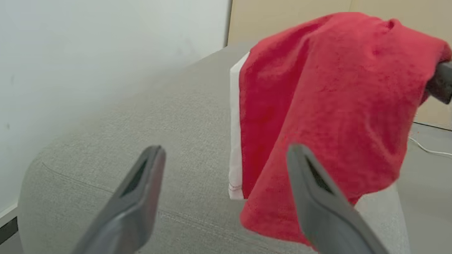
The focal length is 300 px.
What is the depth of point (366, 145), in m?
0.181
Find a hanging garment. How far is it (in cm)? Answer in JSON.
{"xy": [330, 98], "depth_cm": 18.9}
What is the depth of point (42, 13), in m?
0.636
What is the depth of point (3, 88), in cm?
59.8
